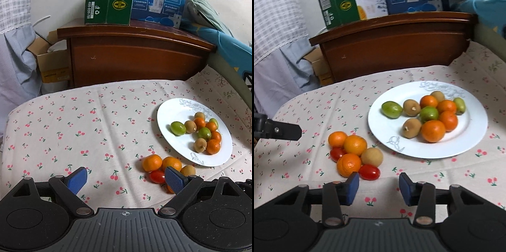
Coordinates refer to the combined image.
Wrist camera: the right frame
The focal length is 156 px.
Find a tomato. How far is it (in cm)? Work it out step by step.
Pixel: (369, 172)
Edge pixels: (358, 170), (380, 175)
Size in the image = sqrt((380 - 358)**2 + (175 - 170)**2) = 23 px
True size ~ 2.7 cm
Depth = focal length * true size / size in the image = 156 * 2.7 / 23 = 18.3 cm
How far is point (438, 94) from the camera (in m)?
0.248
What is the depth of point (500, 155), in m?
0.165
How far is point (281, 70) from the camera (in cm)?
52.2
